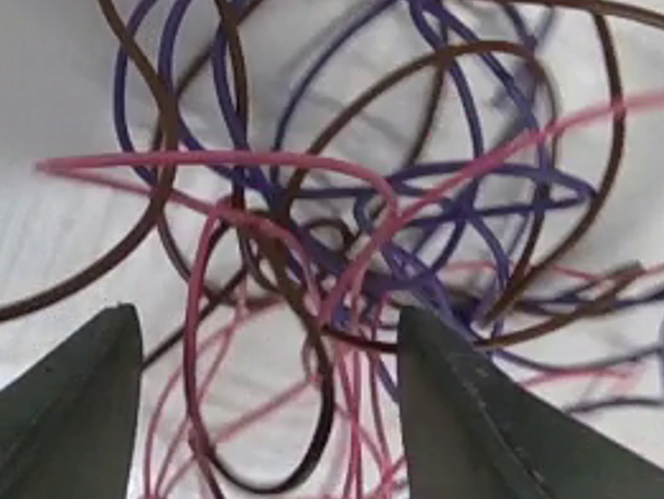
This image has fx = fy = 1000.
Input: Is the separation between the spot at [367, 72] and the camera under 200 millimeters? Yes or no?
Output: yes
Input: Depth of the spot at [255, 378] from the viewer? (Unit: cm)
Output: 19.9 centimeters
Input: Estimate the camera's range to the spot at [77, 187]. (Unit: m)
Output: 0.171 meters
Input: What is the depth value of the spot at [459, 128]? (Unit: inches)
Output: 7.1 inches
